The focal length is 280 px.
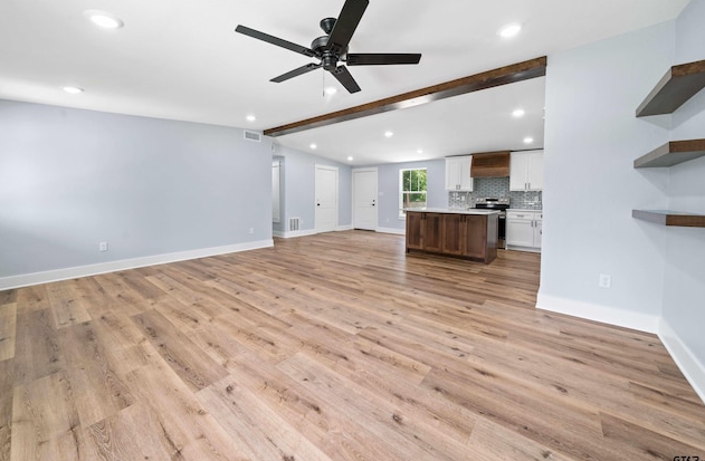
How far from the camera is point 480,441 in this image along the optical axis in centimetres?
128

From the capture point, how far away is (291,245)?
649 centimetres

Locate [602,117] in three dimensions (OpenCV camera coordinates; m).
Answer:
(2.17, -0.98, 2.40)

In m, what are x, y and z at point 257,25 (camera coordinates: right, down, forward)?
(-0.75, -1.61, 2.18)

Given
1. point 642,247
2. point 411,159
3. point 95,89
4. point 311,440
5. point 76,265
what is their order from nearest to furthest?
1. point 311,440
2. point 642,247
3. point 95,89
4. point 76,265
5. point 411,159

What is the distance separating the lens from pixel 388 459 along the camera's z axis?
1.19 meters

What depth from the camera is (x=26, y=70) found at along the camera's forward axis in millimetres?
2771

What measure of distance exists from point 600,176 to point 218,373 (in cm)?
339

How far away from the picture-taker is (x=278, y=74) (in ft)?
9.92

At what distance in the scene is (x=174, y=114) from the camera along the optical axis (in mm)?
4388

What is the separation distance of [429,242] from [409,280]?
1.75m

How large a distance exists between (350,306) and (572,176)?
2.44 metres

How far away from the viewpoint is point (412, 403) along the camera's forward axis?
4.97ft

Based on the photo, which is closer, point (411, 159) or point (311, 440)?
point (311, 440)

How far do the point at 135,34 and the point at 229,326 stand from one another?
251 centimetres

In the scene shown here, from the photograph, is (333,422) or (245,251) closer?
(333,422)

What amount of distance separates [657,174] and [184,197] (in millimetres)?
6005

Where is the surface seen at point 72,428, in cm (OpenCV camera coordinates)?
(-136, 96, 136)

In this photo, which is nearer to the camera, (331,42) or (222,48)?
(331,42)

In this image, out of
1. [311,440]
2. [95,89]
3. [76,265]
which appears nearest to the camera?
[311,440]

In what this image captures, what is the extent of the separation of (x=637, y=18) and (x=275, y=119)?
4521 mm

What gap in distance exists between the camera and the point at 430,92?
135 inches

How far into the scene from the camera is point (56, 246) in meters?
3.80
